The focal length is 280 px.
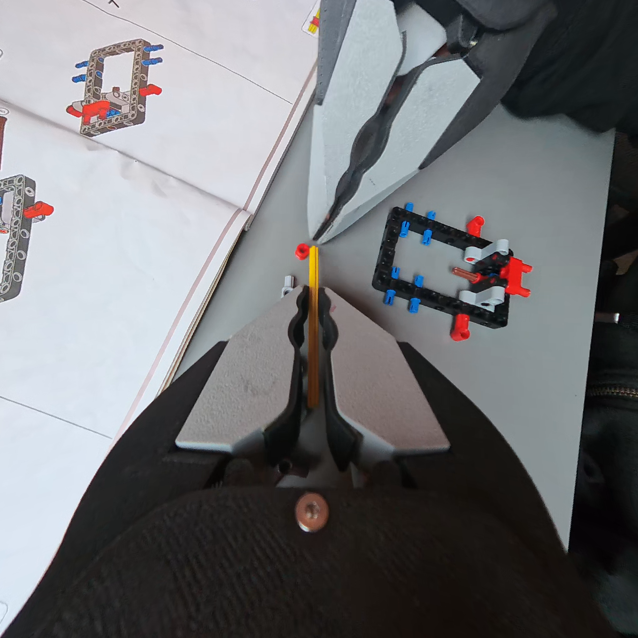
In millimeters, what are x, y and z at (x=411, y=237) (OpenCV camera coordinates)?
(61, -54, 186)

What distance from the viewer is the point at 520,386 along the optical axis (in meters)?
0.18

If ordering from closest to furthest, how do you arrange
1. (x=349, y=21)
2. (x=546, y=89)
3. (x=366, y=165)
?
1. (x=349, y=21)
2. (x=366, y=165)
3. (x=546, y=89)

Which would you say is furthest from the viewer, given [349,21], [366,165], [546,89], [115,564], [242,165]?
[546,89]

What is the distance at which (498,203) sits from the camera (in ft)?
0.69

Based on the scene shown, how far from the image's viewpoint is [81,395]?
0.12 m

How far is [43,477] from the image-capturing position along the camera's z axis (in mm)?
116

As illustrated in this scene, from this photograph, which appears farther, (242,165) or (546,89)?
(546,89)

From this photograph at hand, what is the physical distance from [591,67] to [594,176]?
8.5 cm

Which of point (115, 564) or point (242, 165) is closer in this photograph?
point (115, 564)

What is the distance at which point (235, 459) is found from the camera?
0.208ft

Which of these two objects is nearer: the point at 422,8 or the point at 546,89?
the point at 422,8

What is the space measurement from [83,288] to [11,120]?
88 mm

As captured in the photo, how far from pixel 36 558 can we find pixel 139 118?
0.697 ft

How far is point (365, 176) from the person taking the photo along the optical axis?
141 millimetres

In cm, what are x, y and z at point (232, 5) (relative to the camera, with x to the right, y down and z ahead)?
(-5.9, -21.1, 18.6)

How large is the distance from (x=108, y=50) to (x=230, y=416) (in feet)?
0.73

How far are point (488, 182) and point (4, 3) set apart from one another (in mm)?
315

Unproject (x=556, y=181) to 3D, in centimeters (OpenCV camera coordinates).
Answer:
(19.2, -11.2, 23.0)

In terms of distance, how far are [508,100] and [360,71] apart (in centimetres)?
18.6

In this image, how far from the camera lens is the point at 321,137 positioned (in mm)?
130

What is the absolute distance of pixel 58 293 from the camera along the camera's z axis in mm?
129

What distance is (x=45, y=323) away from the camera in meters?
0.13
